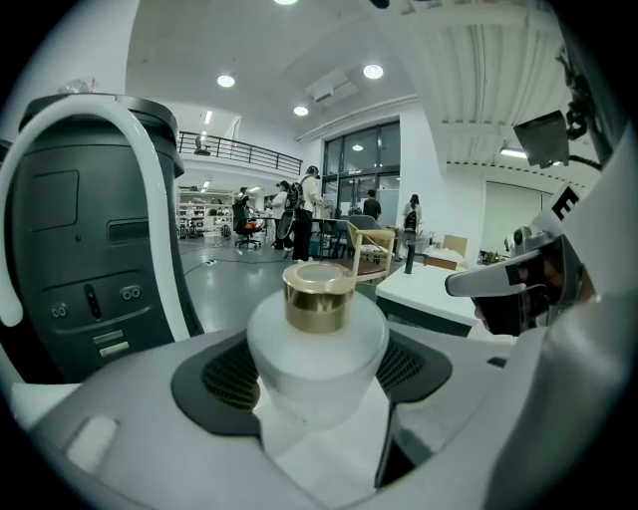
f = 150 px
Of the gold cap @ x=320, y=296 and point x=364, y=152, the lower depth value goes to the gold cap @ x=320, y=296.
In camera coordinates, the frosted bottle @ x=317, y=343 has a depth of 0.07 m.
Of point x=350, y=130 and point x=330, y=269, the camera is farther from point x=350, y=130.
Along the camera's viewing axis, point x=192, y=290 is 1.23 m out.
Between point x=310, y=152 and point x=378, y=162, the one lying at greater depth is point x=310, y=152.
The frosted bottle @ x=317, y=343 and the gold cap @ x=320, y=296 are 0.03 m apart.
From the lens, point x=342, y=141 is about 4.83 m away.
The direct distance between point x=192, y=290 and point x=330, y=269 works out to 1.74 m.
